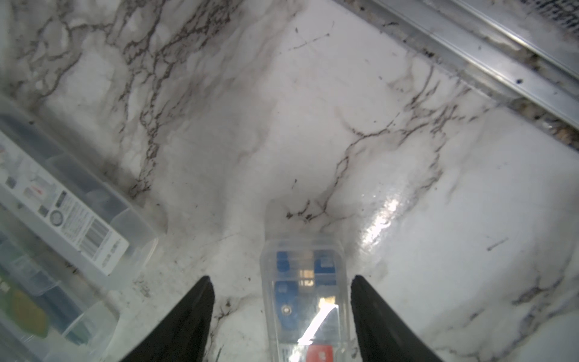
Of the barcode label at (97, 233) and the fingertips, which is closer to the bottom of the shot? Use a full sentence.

The fingertips are nearer the bottom of the shot than the barcode label at (97, 233).

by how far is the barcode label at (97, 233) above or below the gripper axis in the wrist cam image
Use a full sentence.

In the tool frame, the up-or-down offset from the tool line to the barcode label at (97, 233) is 0.016 metres up.

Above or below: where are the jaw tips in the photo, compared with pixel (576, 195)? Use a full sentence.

In the photo, the jaw tips are below pixel (576, 195).

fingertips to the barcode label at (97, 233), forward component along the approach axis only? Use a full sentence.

The barcode label at (97, 233) lies ahead of the gripper tips, along the gripper axis, by 0.020 metres.

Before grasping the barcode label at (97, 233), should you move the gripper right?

No

